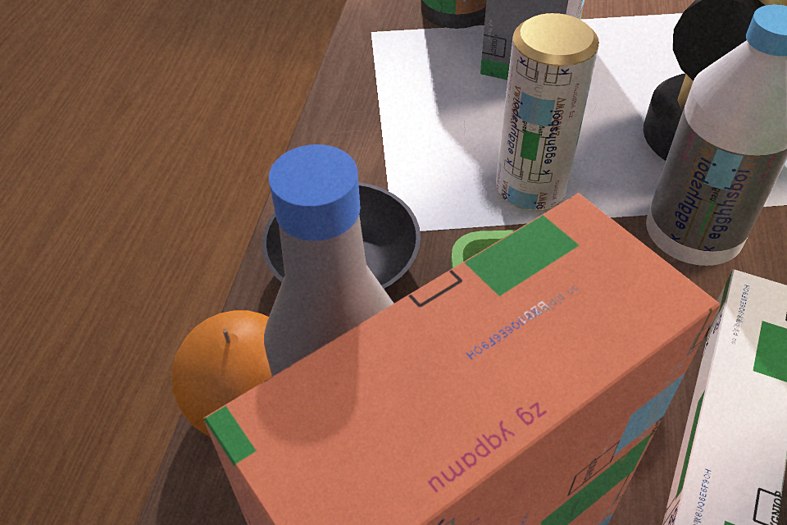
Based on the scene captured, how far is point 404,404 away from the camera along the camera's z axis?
238mm

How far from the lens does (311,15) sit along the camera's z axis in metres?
2.17

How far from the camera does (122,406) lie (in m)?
1.38

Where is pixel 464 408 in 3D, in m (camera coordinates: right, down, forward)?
(0.022, 0.045, 0.236)

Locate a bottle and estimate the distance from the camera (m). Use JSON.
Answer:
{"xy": [725, 148], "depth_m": 0.455}

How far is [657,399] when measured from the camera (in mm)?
293

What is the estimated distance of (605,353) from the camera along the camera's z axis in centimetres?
24.8

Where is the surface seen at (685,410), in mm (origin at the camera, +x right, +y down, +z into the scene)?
(174, 88, 459)

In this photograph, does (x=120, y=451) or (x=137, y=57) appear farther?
(x=137, y=57)

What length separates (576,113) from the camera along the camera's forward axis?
0.50 meters

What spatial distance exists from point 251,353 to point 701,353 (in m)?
0.28

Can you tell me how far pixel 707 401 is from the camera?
41.9 centimetres

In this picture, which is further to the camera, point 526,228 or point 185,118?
point 185,118

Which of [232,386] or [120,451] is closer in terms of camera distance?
[232,386]

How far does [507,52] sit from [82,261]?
1220 mm

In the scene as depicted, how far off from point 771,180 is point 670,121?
11.5 centimetres

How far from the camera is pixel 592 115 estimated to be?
0.63m

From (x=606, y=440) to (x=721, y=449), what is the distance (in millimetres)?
153
